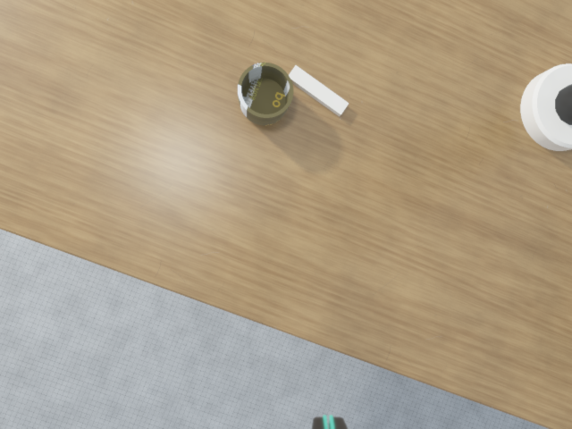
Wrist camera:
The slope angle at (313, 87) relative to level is 1°.
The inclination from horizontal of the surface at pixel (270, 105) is 0°.
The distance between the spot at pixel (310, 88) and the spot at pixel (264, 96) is 48mm.
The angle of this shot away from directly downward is 6°.
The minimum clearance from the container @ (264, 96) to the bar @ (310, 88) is 8mm.
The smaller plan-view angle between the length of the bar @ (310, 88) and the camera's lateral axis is 34°.
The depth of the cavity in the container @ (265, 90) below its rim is 28mm.
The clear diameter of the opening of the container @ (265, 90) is 45mm.
